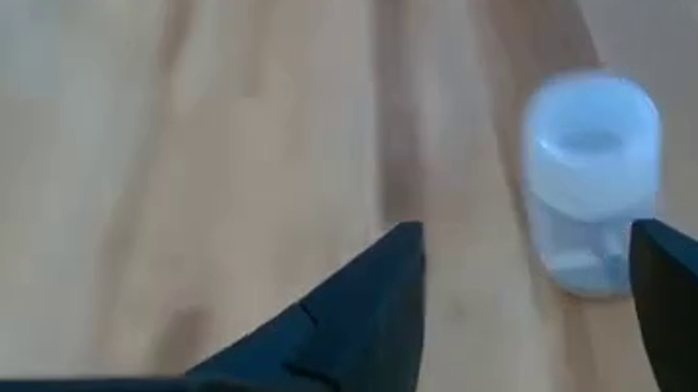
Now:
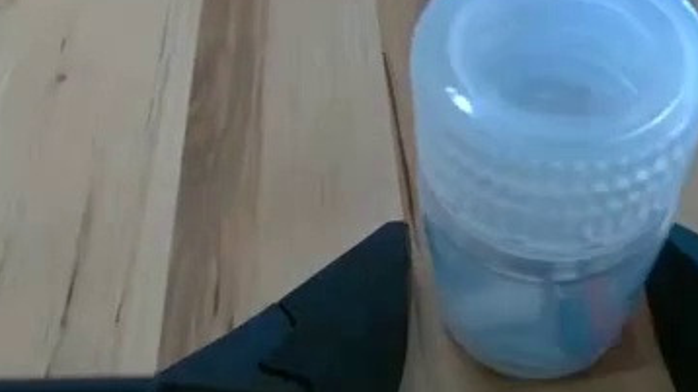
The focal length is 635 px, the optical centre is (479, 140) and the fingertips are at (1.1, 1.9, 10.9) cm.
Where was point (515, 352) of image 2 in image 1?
[581, 279]
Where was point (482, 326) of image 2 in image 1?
[562, 266]
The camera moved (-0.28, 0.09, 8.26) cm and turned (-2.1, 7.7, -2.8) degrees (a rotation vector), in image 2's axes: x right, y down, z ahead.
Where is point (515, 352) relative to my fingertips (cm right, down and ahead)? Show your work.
Match in image 1: (581, 279)
Lens distortion: small
Without the rotation = (581, 279) rotated by (2.1, -7.7, 2.8) degrees = (488, 256)
Parallax in y = 256 - 352 = -96 px
Pixels from centre = 256 - 140 = 116 px
Depth = (focal length * move down - pixels from centre * move ahead) / parallax = (635 * 0.09 - 116 * 8.26) / (-96) = (57.15 - 958.16) / (-96) = -901.01 / (-96) = 9.4 cm
Right of the camera = (x - centre x) * depth / focal length = (515 - 479) * 9.4 / 635 = 0.5 cm
Down from the camera = (y - centre y) * depth / focal length = (352 - 140) * 9.4 / 635 = 3.1 cm
Offset = (right, down, depth) - fingertips = (0.5, 3.1, 9.4) - (1.1, 1.9, 10.9) = (-0.6, 1.2, -1.5) cm
Between the fingers? yes
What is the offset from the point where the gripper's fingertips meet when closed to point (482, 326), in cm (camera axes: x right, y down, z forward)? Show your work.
Match in image 1: (562, 266)
Lens distortion: small
Without the rotation = (562, 266) rotated by (2.1, -7.7, 2.8) degrees = (470, 243)
Parallax in y = 243 - 326 = -83 px
Pixels from centre = 243 - 140 = 103 px
Depth = (focal length * move down - pixels from centre * move ahead) / parallax = (635 * 0.09 - 103 * 8.26) / (-83) = (57.15 - 850.78) / (-83) = -793.63 / (-83) = 9.6 cm
Right of the camera = (x - centre x) * depth / focal length = (482 - 479) * 9.6 / 635 = 0.0 cm
Down from the camera = (y - centre y) * depth / focal length = (326 - 140) * 9.6 / 635 = 2.8 cm
Offset = (right, down, depth) - fingertips = (0.0, 2.8, 9.6) - (1.1, 1.9, 10.9) = (-1.1, 0.9, -1.3) cm
Between the fingers? yes
